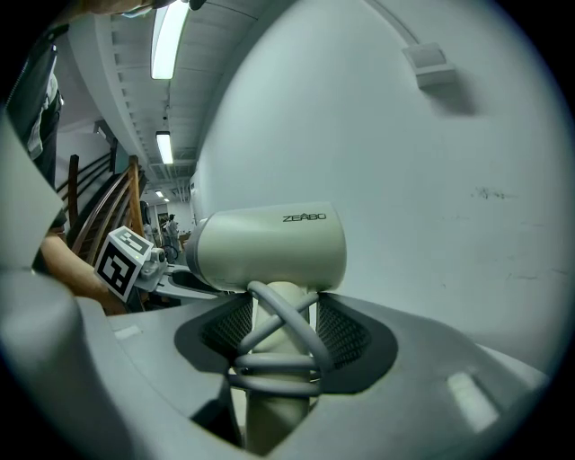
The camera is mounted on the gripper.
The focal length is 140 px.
* **relative depth pixel (368, 179) wrt pixel (295, 233):** 17.8 centimeters
* **depth at pixel (216, 131):** 107.0 centimeters
* **pixel (379, 176) depth:** 25.3 centimeters
* **pixel (369, 214) ↔ pixel (379, 176) distance:** 8.9 centimeters
* **dist pixel (349, 117) to pixel (216, 131):** 133.5 centimeters
* **pixel (349, 117) depth value:** 26.2 centimeters
* **viewer distance to pixel (369, 214):** 28.8 centimeters
* **depth at pixel (348, 201):** 32.5 centimeters
